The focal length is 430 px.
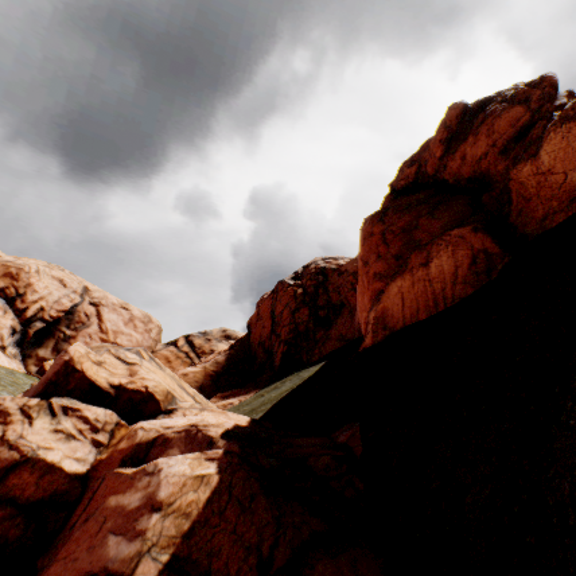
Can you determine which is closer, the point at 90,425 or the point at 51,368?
the point at 90,425

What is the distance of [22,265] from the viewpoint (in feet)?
175

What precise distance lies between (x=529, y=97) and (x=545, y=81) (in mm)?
1026

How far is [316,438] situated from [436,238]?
8904 millimetres

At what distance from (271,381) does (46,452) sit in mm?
22109

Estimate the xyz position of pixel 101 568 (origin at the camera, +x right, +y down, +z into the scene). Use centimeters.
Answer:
(-361, 538, 818)

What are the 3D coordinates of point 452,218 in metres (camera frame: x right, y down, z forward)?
(6.63, -2.87, 18.30)

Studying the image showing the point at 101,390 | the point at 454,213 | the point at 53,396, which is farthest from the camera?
the point at 454,213

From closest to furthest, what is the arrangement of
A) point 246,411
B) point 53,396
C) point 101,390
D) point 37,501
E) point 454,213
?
point 37,501, point 53,396, point 101,390, point 454,213, point 246,411

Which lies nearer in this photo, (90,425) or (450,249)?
(90,425)

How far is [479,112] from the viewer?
717 inches

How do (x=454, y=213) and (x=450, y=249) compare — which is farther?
(x=454, y=213)

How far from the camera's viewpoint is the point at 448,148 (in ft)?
60.9

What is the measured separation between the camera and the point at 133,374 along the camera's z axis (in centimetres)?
1881

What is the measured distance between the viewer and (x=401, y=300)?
58.7ft

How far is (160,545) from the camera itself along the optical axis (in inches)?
328

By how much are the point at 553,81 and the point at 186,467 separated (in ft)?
58.9

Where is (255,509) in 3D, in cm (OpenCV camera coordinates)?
(-74, 465, 927)

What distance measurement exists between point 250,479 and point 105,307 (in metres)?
59.7

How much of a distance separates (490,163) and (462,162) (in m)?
1.18

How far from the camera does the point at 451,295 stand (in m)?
16.6

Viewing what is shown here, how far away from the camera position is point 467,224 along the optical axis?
1705 cm

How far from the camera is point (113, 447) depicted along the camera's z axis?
45.4 feet
